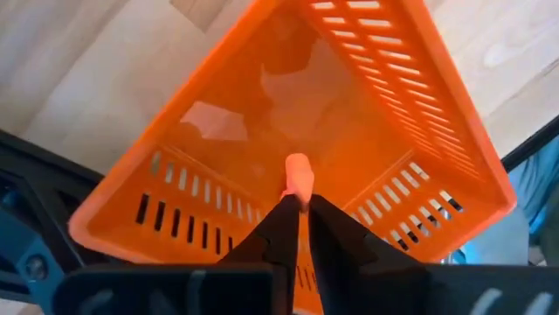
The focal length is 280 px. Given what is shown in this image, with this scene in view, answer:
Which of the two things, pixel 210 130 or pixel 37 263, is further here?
pixel 210 130

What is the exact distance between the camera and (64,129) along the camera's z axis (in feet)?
0.39

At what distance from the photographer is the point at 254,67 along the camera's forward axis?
125 mm

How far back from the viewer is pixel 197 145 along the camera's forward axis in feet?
0.45

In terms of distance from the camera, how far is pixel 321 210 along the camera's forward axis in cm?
8.8

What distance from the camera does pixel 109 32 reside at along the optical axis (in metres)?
0.10

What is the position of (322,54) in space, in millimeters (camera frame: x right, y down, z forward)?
(19, -49, 130)

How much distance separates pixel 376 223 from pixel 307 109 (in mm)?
85

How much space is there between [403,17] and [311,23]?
2.24 inches

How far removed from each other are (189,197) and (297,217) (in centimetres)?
6.6

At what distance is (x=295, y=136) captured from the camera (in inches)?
5.94

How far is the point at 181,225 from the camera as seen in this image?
0.381ft

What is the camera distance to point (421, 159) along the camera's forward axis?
0.17 m

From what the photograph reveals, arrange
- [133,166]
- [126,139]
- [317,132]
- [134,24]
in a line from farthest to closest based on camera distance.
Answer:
1. [317,132]
2. [126,139]
3. [134,24]
4. [133,166]

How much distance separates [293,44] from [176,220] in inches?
3.57

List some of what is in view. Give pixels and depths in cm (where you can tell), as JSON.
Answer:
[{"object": "small orange-pink eraser", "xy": [298, 171]}, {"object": "bin", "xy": [350, 131], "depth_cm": 15.9}]

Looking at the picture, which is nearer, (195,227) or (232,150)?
(195,227)

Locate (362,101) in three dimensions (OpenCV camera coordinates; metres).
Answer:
(0.043, -0.031, 0.150)
